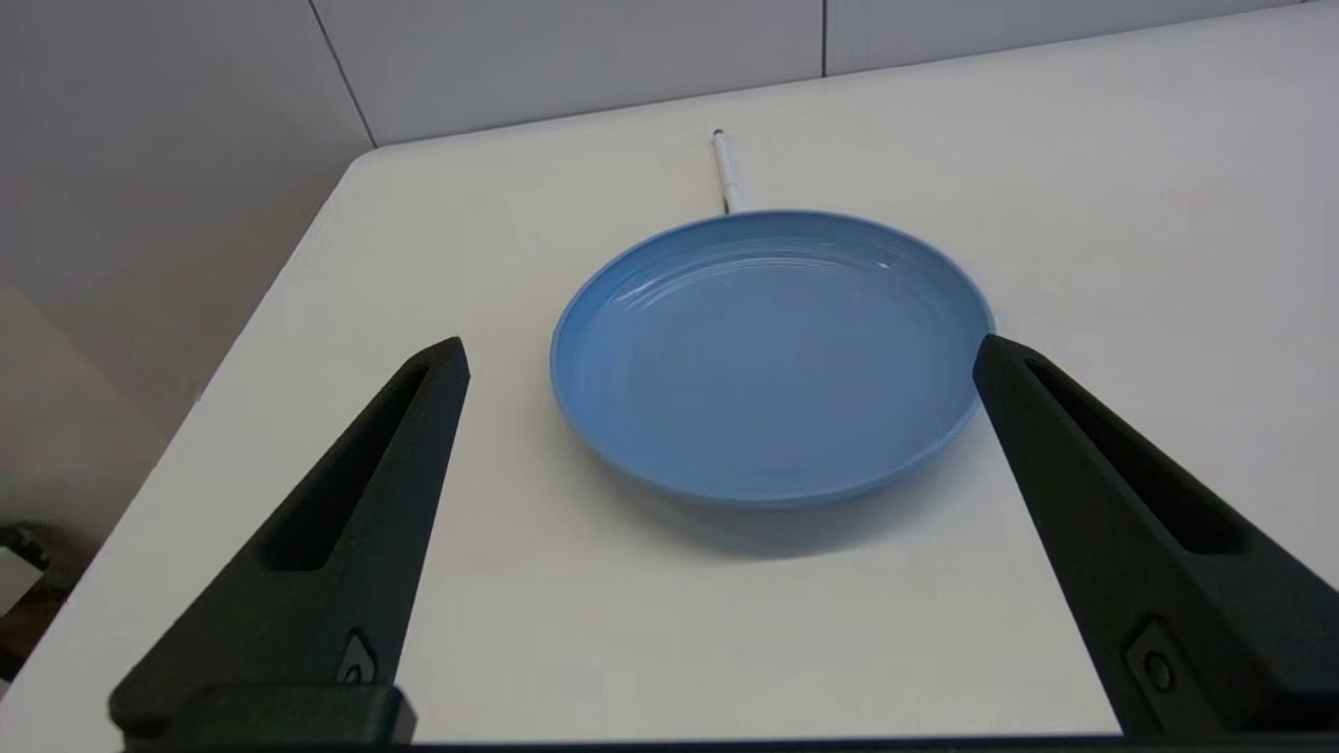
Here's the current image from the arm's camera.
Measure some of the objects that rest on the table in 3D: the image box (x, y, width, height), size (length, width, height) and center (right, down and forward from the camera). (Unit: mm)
1. blue plate: [550, 211, 444, 297], [190, 187, 26], [47, -15, 324] mm

